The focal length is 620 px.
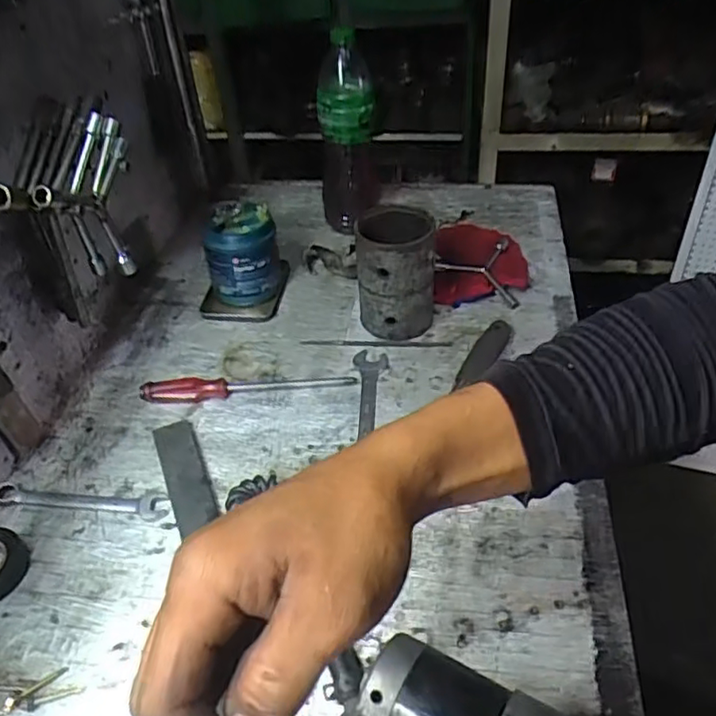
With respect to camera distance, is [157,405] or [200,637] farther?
[157,405]

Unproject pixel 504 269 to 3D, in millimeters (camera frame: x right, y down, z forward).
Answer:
(197, -119, 833)

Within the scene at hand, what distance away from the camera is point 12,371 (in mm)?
616

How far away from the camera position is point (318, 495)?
223 millimetres

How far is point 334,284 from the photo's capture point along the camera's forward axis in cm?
84.4

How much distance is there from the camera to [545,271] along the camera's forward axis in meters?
0.849

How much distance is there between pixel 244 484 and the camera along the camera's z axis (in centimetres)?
57.5

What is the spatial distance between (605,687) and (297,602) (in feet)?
1.207

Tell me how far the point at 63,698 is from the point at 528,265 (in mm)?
716

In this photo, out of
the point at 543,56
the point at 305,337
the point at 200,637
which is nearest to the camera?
the point at 200,637

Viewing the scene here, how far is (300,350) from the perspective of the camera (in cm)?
75.4

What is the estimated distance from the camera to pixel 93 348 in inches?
30.64

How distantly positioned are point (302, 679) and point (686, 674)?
1.473 meters

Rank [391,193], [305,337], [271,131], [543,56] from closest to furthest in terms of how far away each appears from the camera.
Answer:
1. [305,337]
2. [391,193]
3. [543,56]
4. [271,131]

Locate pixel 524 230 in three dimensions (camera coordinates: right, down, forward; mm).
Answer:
(249, -191, 928)

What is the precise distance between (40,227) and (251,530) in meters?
0.519

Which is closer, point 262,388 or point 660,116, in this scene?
point 262,388

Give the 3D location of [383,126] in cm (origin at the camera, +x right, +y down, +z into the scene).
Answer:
(7.1, -63.5, 169.8)

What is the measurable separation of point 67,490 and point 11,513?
0.169 feet

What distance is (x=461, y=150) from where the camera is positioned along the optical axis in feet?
5.746

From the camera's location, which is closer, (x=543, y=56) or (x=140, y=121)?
(x=140, y=121)

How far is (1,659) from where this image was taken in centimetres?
49.4

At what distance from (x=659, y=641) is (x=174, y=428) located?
4.153 ft
